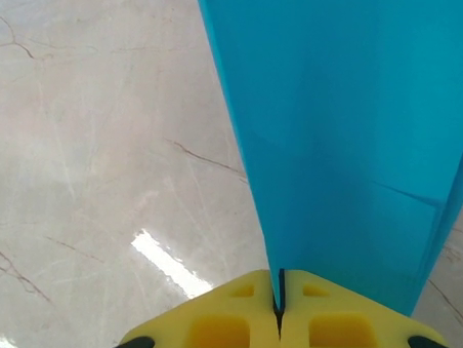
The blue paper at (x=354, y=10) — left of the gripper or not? no
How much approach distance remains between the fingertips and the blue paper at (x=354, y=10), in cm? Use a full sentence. Measured along the approach axis, the fingertips are short of the blue paper at (x=354, y=10) by 4 cm.
